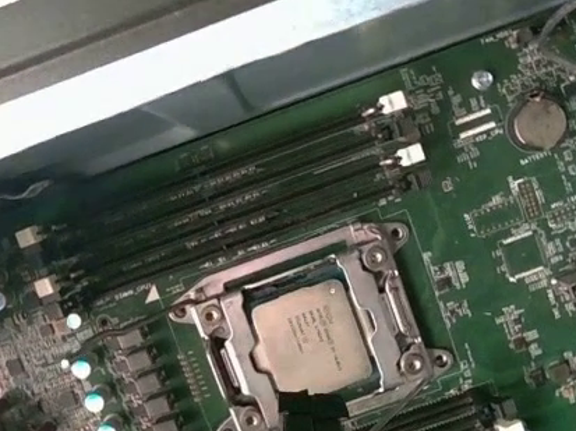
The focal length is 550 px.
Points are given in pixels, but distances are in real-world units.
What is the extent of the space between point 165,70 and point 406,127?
14.6cm

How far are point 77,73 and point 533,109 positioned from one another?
0.629 feet

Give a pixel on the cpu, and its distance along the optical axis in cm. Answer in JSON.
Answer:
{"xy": [310, 339], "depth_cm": 22.3}

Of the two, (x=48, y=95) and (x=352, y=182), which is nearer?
(x=48, y=95)

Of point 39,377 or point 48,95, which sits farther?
point 39,377

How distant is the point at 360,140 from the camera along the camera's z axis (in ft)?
0.722

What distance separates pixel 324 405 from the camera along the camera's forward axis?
5.76 inches

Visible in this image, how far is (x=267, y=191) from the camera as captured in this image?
0.736 feet

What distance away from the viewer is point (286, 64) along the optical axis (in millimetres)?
149

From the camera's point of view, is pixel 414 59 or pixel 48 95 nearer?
pixel 48 95

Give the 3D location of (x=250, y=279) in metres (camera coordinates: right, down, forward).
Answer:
(-0.016, 0.026, 0.228)

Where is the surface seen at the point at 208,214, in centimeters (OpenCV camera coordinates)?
(-3.3, -0.1, 22.7)

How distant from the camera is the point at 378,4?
0.074 m

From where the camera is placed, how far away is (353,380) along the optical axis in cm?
22.4

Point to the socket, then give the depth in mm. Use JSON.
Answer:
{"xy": [236, 321], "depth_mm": 223}

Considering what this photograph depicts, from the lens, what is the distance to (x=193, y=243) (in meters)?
0.228

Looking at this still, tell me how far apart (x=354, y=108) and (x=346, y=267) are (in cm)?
6.4

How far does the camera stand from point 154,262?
0.749ft

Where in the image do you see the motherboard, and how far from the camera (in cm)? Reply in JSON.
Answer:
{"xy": [530, 268], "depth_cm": 22.9}

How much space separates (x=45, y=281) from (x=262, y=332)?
3.43 inches
